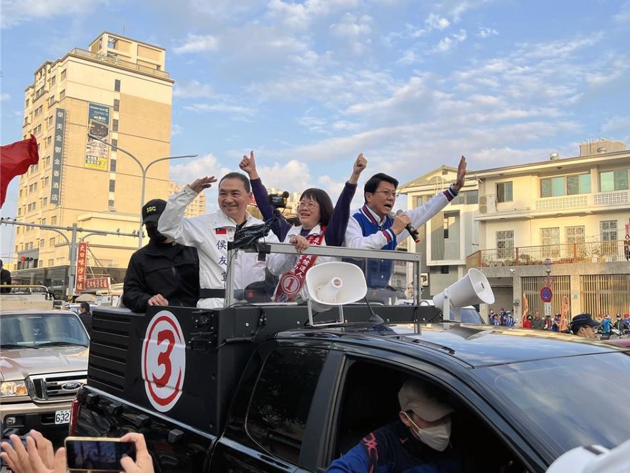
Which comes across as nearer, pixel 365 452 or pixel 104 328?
pixel 365 452

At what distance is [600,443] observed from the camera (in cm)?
206

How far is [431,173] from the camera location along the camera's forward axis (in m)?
44.6

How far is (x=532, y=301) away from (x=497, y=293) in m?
3.95

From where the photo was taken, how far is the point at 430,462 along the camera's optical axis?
8.36 feet

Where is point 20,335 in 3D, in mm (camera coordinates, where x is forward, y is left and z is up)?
(8484, 4189, -1403)

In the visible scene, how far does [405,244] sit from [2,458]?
2773 centimetres

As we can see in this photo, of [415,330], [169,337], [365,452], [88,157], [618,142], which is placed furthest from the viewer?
[88,157]

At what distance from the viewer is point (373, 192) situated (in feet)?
15.6

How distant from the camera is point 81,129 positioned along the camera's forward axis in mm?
78188

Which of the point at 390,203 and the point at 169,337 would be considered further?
the point at 390,203

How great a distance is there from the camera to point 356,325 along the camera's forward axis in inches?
124

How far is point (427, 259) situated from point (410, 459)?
141ft

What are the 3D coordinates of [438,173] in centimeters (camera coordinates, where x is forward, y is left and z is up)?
(4428, -912, 465)

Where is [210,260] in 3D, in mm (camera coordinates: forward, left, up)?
(4301, 749, -172)

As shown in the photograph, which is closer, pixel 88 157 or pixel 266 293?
pixel 266 293

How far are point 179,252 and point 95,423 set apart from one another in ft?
5.39

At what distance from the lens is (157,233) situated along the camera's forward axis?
5160 millimetres

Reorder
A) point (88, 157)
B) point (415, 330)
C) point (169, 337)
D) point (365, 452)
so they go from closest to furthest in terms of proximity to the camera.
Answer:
point (365, 452)
point (415, 330)
point (169, 337)
point (88, 157)

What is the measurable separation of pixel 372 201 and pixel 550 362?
2494 mm

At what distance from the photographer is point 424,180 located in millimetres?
44781

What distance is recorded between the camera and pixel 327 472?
2.28m

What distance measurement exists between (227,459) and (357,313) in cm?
125
